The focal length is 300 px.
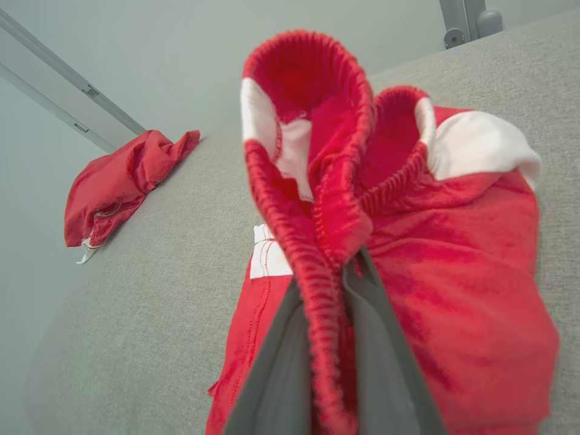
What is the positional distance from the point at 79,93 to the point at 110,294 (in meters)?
0.830

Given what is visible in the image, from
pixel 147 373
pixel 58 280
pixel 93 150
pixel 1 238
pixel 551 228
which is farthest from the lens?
pixel 93 150

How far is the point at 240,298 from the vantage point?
24.2cm

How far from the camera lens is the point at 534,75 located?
203 mm

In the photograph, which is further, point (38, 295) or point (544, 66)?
point (38, 295)

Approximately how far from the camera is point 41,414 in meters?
0.387

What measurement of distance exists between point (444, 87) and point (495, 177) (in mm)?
178

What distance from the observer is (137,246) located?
42.8cm

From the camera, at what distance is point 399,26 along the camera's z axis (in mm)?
548

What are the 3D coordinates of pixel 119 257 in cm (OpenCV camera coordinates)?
(-24.1, 5.7, 45.0)

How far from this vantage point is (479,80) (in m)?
0.235

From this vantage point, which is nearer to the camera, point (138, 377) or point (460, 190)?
point (460, 190)

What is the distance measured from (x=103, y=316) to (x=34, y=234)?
0.632 meters

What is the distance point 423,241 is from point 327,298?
6.3cm

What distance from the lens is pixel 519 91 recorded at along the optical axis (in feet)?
0.666

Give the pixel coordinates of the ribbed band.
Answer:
[325, 254]

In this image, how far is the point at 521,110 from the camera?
0.192 m

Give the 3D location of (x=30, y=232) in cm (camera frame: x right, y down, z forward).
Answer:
(-67.3, 4.0, 83.0)
